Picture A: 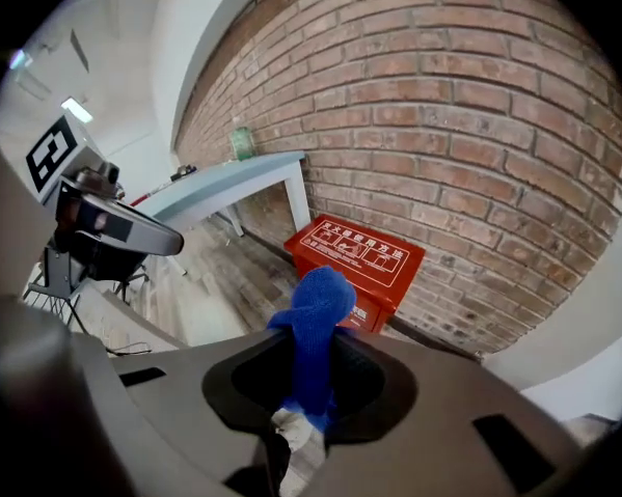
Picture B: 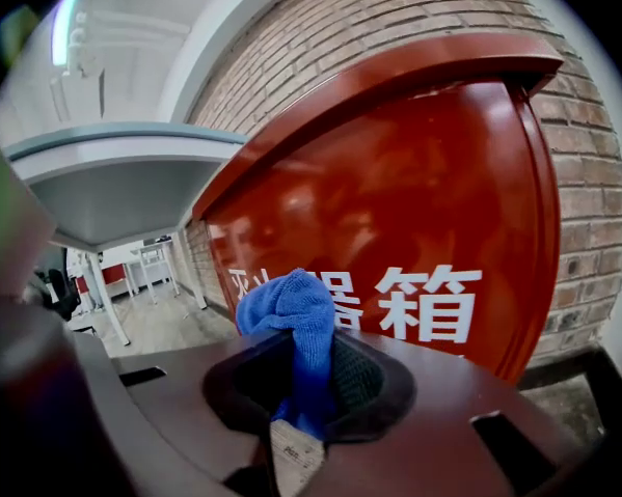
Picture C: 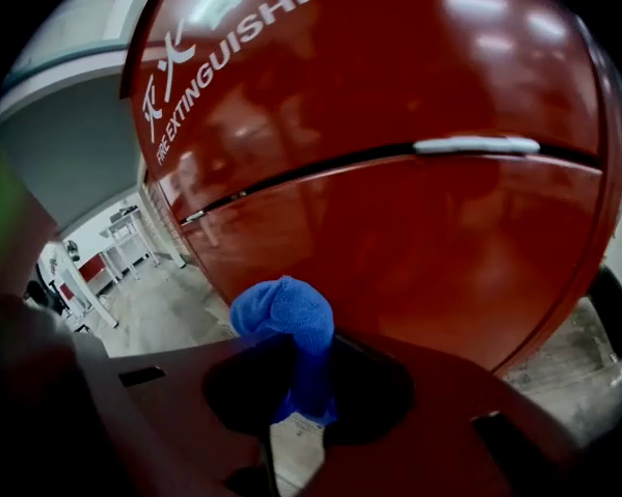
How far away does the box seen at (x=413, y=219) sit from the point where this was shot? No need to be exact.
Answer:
4 centimetres.
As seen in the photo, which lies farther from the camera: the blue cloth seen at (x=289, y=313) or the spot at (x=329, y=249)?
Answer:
The blue cloth seen at (x=289, y=313).
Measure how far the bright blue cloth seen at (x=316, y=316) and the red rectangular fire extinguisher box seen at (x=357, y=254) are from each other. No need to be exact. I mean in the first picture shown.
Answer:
33 centimetres.
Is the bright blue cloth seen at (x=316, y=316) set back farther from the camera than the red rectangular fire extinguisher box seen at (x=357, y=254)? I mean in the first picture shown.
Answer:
No.
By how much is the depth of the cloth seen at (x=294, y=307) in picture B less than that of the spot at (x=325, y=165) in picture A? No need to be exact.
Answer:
40 centimetres.
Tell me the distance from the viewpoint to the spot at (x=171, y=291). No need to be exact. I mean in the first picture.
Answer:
120 centimetres.
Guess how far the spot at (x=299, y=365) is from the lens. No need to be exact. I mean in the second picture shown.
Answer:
8 centimetres.
